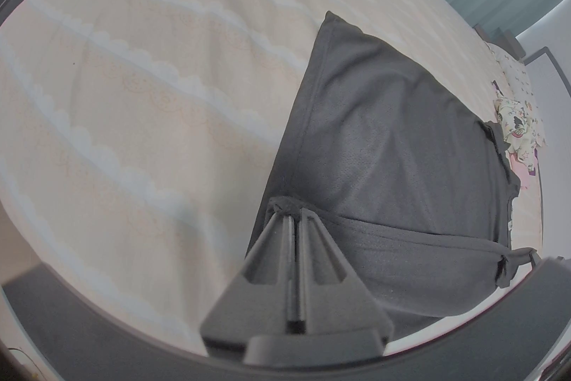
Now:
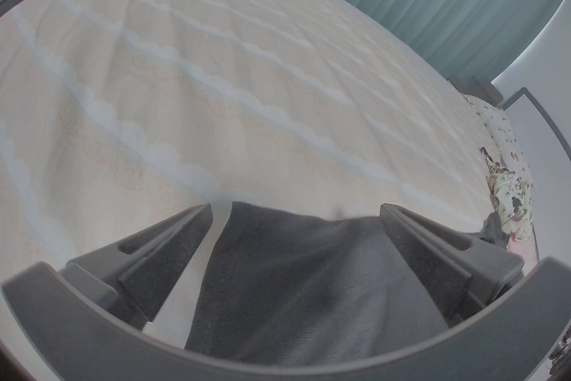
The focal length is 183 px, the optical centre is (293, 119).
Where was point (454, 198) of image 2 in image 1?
[456, 84]
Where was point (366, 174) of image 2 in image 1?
[388, 36]
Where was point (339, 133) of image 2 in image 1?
[370, 15]
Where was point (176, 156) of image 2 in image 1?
[291, 2]
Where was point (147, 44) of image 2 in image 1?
out of view
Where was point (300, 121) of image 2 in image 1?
[348, 3]
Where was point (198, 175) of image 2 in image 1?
[304, 10]
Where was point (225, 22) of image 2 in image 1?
out of view
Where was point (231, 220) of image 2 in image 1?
[327, 20]
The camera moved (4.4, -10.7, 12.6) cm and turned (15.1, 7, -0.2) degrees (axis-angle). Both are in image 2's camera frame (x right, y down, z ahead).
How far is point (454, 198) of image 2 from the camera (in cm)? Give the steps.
In image 1: (456, 84)
Lens distortion: too large to triangulate
Depth by eye ≈ 21.2 cm
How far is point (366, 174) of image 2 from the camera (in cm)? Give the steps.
In image 1: (388, 36)
Lens distortion: too large to triangulate
Depth by eye ≈ 16.3 cm
